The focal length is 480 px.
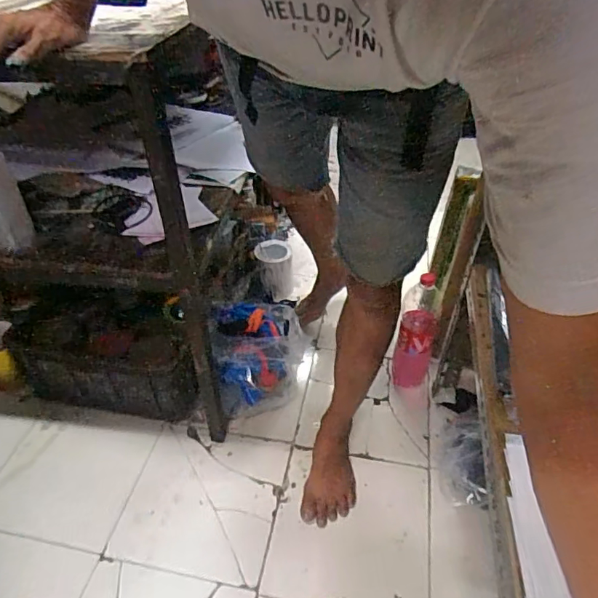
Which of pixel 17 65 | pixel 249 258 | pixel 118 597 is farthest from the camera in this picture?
pixel 249 258

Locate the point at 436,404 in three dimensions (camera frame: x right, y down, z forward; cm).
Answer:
(32.1, 24.6, 111.7)

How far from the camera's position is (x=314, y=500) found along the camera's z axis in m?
0.94

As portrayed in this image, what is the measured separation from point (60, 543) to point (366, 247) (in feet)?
2.59

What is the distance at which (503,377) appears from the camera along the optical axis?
659mm

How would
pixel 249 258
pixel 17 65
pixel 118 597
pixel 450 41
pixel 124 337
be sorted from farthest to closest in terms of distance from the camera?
pixel 249 258 > pixel 124 337 > pixel 118 597 > pixel 17 65 > pixel 450 41

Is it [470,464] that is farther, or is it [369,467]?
[369,467]

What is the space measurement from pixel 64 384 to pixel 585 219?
113.2cm

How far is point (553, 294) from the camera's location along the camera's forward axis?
24.3 centimetres

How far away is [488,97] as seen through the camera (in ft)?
0.65

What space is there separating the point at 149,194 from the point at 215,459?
0.57 m

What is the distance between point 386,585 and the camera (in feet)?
2.76

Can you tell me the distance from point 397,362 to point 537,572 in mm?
596

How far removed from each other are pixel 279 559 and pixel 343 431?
269 mm

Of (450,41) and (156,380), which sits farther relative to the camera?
(156,380)

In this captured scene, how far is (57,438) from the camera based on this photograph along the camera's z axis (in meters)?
1.08

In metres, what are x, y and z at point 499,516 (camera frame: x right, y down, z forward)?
(0.238, 0.259, 0.572)

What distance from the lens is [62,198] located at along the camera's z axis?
89.2 cm

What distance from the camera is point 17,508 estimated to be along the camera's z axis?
37.77 inches

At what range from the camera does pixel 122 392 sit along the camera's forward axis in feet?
3.43

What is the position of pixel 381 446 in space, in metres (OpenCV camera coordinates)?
(0.181, 0.323, 1.053)

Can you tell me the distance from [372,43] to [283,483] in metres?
0.90
